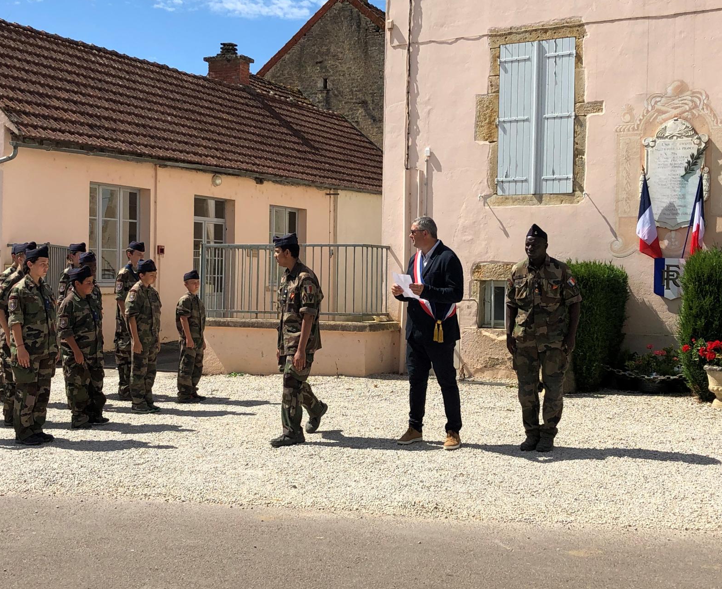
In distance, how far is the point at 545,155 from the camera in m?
12.1

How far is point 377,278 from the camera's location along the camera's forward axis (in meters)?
13.3

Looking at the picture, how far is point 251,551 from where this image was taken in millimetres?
5061

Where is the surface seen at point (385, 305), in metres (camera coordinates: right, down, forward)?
(0.36, 0.16, 13.32)

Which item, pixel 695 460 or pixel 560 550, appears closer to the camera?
pixel 560 550

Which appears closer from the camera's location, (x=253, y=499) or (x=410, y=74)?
(x=253, y=499)

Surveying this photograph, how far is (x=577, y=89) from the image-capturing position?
11.9 m

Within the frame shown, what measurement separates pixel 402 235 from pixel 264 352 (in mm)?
2566

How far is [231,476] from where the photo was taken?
6.86m

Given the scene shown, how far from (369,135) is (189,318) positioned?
1651cm

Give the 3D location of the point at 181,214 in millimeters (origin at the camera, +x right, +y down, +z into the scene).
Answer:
(-3314, -1469, 17039)

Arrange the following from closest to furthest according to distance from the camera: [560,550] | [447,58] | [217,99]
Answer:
[560,550]
[447,58]
[217,99]

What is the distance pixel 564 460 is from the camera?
24.2ft

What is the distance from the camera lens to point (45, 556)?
494cm

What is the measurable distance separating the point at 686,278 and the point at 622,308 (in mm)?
1131

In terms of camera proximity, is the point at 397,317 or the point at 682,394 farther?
the point at 397,317

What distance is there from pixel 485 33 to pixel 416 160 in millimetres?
1931

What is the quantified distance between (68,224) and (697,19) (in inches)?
385

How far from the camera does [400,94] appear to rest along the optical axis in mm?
13098

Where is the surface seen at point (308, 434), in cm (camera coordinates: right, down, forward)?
(-48, 130, 854)

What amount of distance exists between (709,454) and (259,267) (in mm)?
7932

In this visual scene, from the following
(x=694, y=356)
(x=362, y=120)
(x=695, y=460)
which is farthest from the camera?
(x=362, y=120)

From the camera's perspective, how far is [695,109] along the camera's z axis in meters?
11.2
